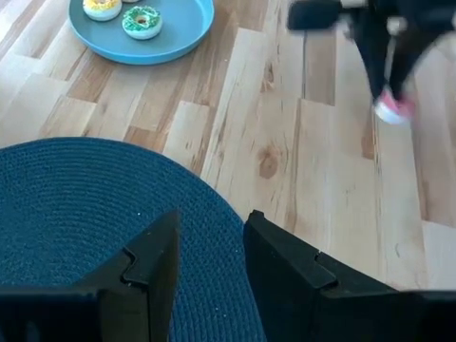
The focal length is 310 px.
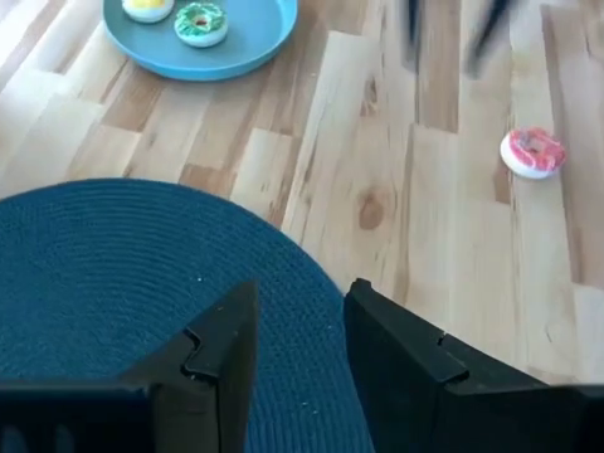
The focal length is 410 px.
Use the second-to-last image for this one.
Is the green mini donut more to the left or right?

Left.

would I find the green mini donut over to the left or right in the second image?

Left.

